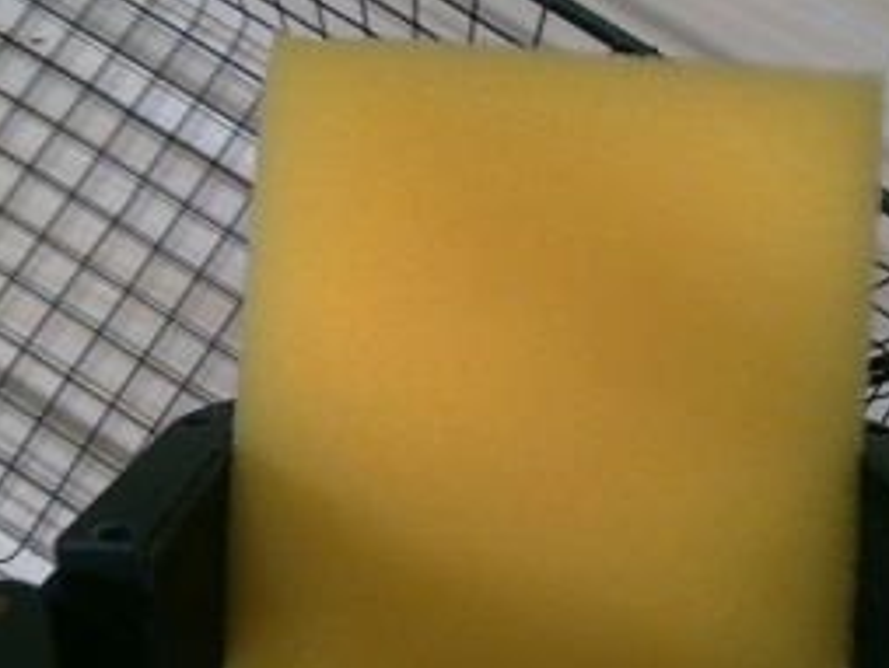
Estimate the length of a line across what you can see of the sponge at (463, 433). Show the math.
True size ≈ 6.6 cm
Edge pixels: (237, 419), (855, 460)
Apparent size = √((855 - 237)² + (460 - 419)²) = 619 px
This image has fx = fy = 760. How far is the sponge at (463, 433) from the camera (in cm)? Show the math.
Distance = focal length × true size / apparent size = 760 × 6.6 / 619 = 8.1 cm
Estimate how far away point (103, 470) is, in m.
0.185
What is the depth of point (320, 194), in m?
0.080
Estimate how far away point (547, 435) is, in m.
0.079
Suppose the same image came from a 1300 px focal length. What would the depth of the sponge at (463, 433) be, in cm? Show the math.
Distance = focal length × true size / apparent size = 1300 × 6.6 / 619 = 13.9 cm
